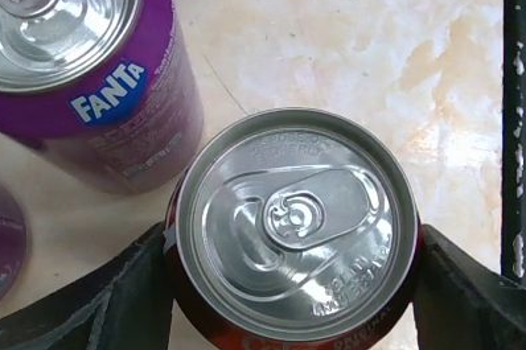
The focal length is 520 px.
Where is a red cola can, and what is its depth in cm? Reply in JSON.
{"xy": [291, 234], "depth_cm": 11.1}
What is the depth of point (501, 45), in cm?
25.8
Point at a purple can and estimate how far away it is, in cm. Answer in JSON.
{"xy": [44, 23], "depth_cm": 12.1}
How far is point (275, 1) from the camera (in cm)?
25.2
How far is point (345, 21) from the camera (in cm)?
25.3
